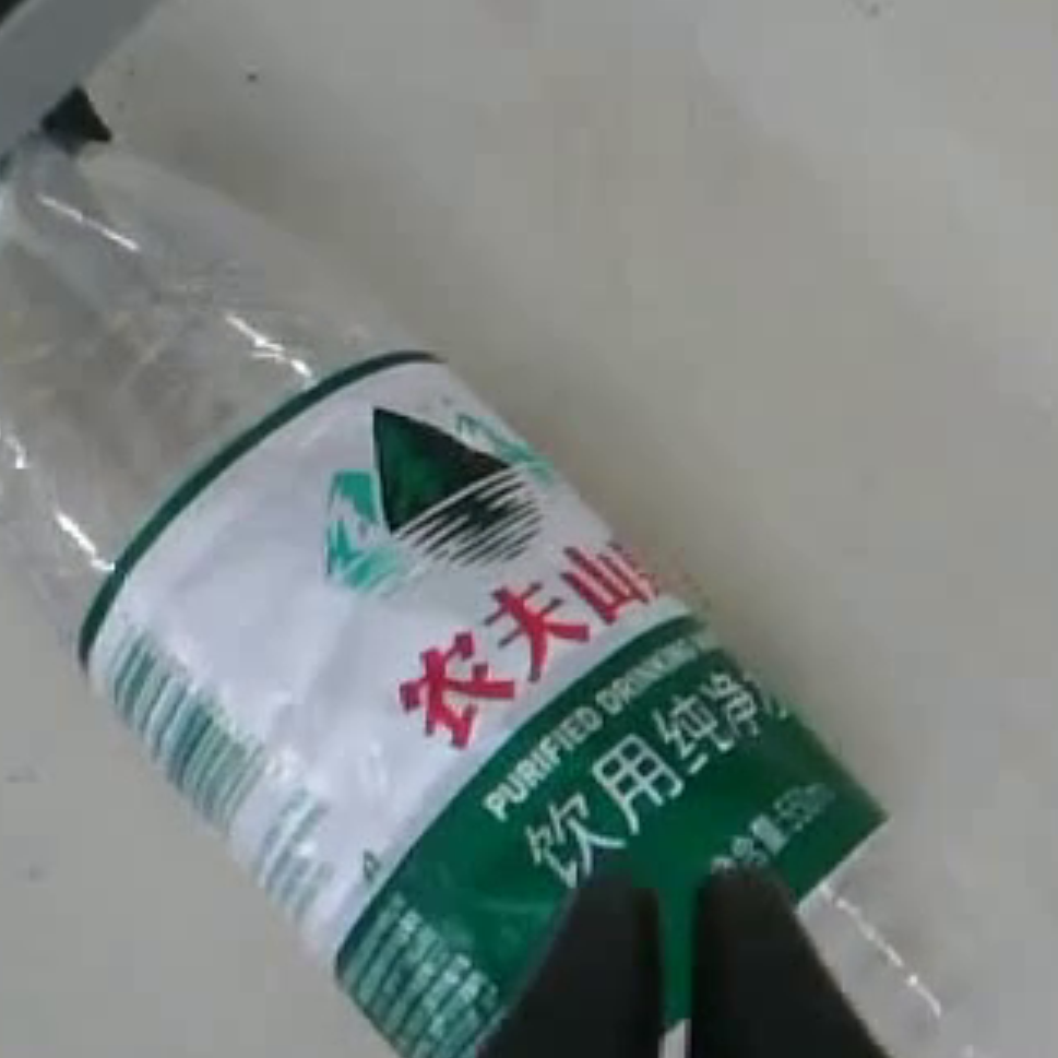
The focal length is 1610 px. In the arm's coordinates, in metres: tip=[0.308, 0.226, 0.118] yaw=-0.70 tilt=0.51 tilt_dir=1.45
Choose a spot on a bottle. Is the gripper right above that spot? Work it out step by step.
Bottle: at (391, 656)
Spot straight below the gripper: (859, 854)
Gap right in the image ≈ -0.057 m
Gap up in the image ≈ 0.024 m
Image right, in the arm's axes = (cos(yaw), sin(yaw)) = (cos(-0.70), sin(-0.70)) = (0.765, -0.644)
Image up, in the arm's axes = (-sin(yaw), cos(yaw)) = (0.644, 0.765)
Move = gap right * image right + gap up * image up = -0.057 * (0.765, -0.644) + 0.024 * (0.644, 0.765) = (-0.028, 0.055) m
Target = tip + move = (0.308, 0.226) + (-0.028, 0.055) = (0.280, 0.281) m
Length of the move = sqrt((-0.028)^2 + 0.055^2) = 0.062 m
Lined up (within 0.02 m)? 0.062 >= 0.02, so no
